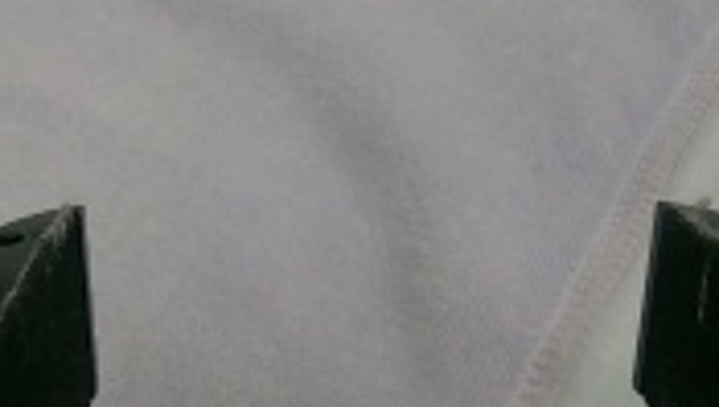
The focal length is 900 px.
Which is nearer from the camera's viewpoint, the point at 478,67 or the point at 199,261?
the point at 199,261

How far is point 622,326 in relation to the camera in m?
0.157

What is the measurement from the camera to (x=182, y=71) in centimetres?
20.1

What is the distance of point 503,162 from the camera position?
18.2cm

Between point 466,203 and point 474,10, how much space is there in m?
0.060

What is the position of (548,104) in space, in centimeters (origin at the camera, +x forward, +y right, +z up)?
(19.4, 3.9, 2.1)

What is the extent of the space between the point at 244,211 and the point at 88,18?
2.99 inches

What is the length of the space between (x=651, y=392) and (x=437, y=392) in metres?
0.053

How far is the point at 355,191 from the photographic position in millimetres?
177

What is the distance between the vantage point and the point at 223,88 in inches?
7.77

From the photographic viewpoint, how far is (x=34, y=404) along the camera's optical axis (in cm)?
7.9

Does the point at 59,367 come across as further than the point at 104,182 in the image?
No

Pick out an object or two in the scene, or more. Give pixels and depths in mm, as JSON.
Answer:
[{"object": "towel", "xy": [125, 51], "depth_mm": 206}]

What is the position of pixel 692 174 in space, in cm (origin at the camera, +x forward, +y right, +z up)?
(18.0, 6.4, 0.5)

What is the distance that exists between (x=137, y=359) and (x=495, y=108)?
3.58 inches

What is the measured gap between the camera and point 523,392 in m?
0.149

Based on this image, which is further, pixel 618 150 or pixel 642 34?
pixel 642 34

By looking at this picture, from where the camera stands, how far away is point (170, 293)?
0.161m
